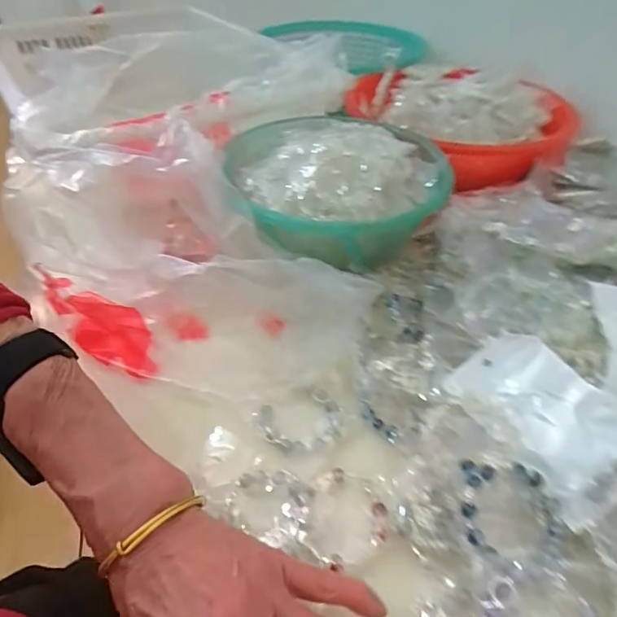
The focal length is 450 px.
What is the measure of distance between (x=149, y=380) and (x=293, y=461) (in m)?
0.141

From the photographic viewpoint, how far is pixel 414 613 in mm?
255

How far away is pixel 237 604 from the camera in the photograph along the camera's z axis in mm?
212

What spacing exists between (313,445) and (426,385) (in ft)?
0.319

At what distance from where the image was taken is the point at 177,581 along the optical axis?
22.2cm

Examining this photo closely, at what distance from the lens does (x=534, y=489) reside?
287mm

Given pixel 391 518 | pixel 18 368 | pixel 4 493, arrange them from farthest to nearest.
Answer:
pixel 4 493 > pixel 391 518 > pixel 18 368

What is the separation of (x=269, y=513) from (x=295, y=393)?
0.319 ft

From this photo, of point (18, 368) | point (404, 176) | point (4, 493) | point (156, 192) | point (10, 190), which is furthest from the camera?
point (4, 493)

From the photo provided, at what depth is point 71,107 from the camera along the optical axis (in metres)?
0.525

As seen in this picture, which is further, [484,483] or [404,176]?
[404,176]

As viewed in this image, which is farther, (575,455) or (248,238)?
(248,238)

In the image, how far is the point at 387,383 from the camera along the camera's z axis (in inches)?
13.97

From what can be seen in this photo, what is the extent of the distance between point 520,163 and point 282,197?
308 millimetres

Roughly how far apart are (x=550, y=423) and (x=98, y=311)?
34.3 cm

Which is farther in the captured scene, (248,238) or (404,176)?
(404,176)

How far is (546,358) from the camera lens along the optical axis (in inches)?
13.00

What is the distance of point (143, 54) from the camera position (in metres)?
0.534

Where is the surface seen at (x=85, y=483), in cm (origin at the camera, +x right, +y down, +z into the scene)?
(-12.1, 9.6, 24.6)

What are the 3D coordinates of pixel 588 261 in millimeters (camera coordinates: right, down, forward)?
(254, -42, 410)

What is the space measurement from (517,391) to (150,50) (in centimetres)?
53.1

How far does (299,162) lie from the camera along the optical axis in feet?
1.374

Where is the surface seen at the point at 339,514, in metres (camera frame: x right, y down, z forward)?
(0.021, 0.135, 0.296)
